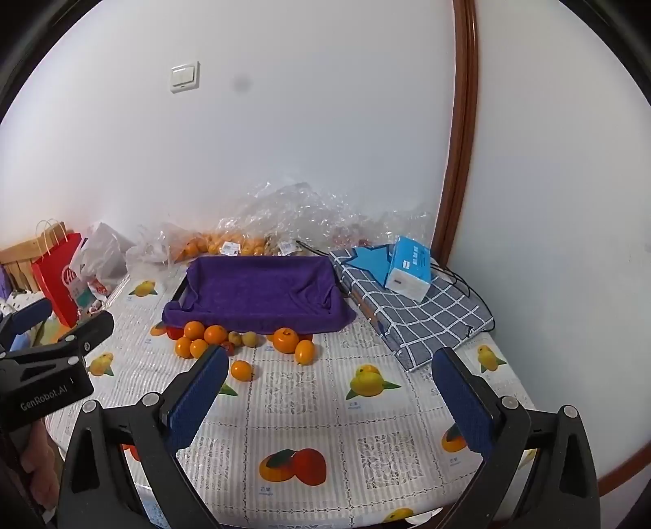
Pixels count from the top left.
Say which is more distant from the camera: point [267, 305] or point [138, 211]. Point [138, 211]
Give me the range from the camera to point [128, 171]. 547 millimetres
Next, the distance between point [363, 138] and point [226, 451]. 746 millimetres
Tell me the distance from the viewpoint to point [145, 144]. 519 millimetres
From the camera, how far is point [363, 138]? 614 millimetres
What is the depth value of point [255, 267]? 584 millimetres
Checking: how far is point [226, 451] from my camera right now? 246 millimetres
